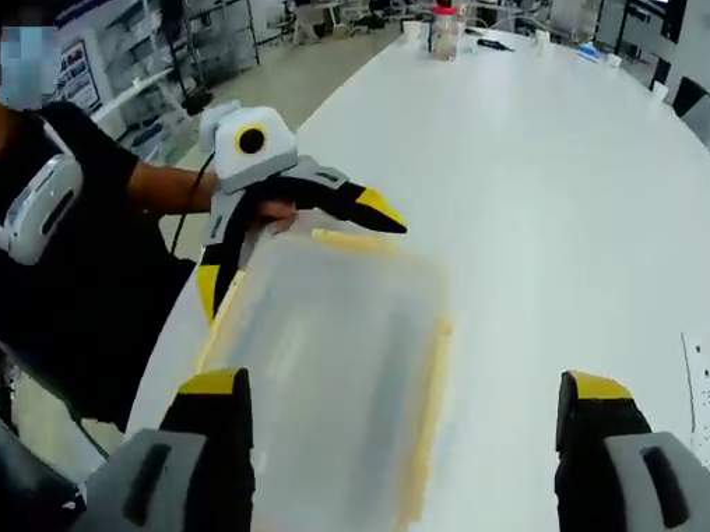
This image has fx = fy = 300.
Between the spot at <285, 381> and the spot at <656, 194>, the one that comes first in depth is the spot at <285, 381>.
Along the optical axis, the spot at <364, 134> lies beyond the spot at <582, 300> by 20.9 centimeters.
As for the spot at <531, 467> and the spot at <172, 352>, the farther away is the spot at <172, 352>.
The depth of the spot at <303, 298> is 27.4 centimeters.
